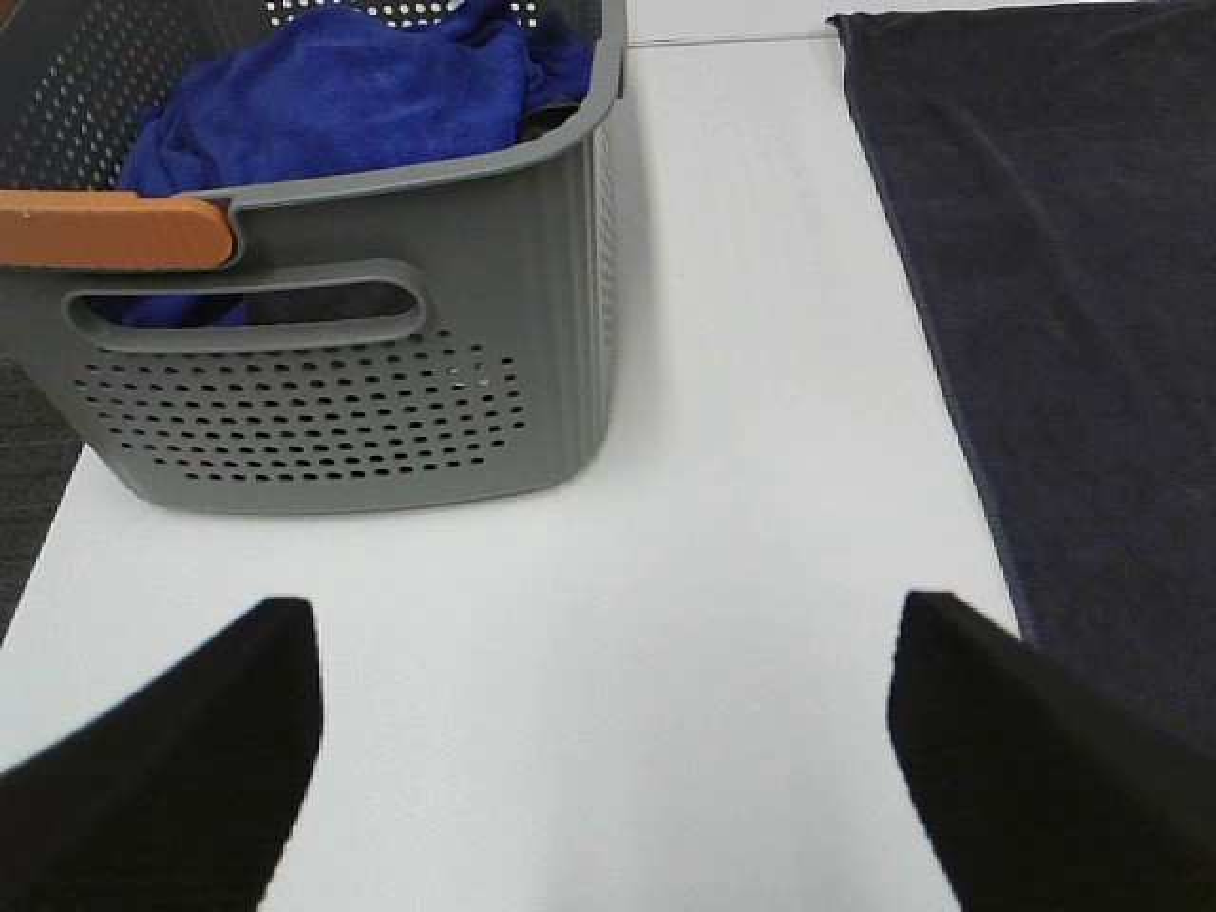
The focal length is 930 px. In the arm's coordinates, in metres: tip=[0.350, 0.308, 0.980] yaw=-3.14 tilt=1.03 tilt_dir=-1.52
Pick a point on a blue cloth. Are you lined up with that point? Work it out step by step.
Blue cloth: at (344, 97)
Going straight down, the gripper lands: below the picture
Gap right in the picture ≈ -0.137 m
Gap up in the picture ≈ 0.363 m
Picture right, in the arm's axes = (cos(yaw), sin(yaw)) = (cos(-3.14), sin(-3.14)) = (-1.000, -0.002)
Picture up, in the arm's axes = (-sin(yaw), cos(yaw)) = (0.002, -1.000)
Move = gap right · picture right + gap up · picture up = -0.137 · (-1.000, -0.002) + 0.363 · (0.002, -1.000) = (0.138, -0.363) m
New position = tip + move = (0.350, 0.308) + (0.138, -0.363) = (0.488, -0.055) m
Length of the move = √(0.138² + (-0.363)²) = 0.388 m
Lined up (within 0.02 m)? 0.388 ≥ 0.02, so no
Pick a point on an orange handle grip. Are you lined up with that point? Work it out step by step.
Orange handle grip: at (114, 228)
Going straight down, the gripper lands: below the picture
Gap right in the picture ≈ -0.151 m
Gap up in the picture ≈ 0.169 m
Picture right, in the arm's axes = (cos(yaw), sin(yaw)) = (cos(-3.14), sin(-3.14)) = (-1.000, -0.002)
Picture up, in the arm's axes = (-sin(yaw), cos(yaw)) = (0.002, -1.000)
Move = gap right · picture right + gap up · picture up = -0.151 · (-1.000, -0.002) + 0.169 · (0.002, -1.000) = (0.151, -0.169) m
New position = tip + move = (0.350, 0.308) + (0.151, -0.169) = (0.501, 0.139) m
Length of the move = √(0.151² + (-0.169)²) = 0.227 m
Lined up (within 0.02 m)? 0.227 ≥ 0.02, so no
